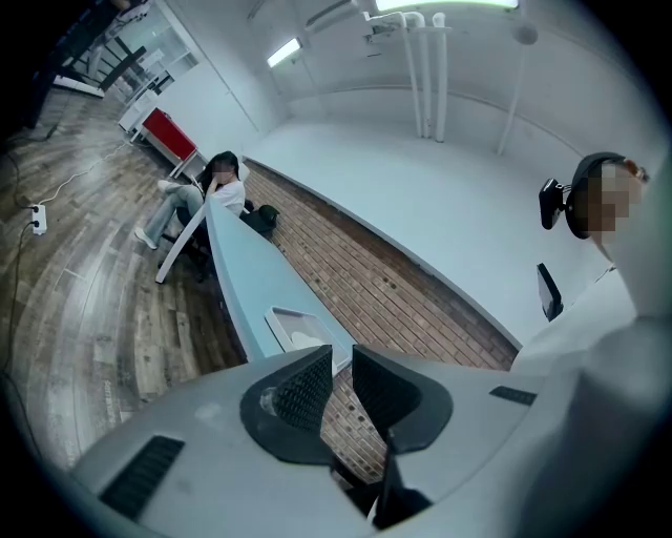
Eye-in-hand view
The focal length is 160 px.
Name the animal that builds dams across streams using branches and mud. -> The beaver
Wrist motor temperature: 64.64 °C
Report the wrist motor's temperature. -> 64.64 °C
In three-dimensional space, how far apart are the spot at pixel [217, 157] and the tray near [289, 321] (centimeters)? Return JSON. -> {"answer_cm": 142.7}
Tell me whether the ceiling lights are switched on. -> Yes, they are on.
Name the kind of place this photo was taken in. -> An indoor room
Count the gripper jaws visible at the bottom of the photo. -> Two
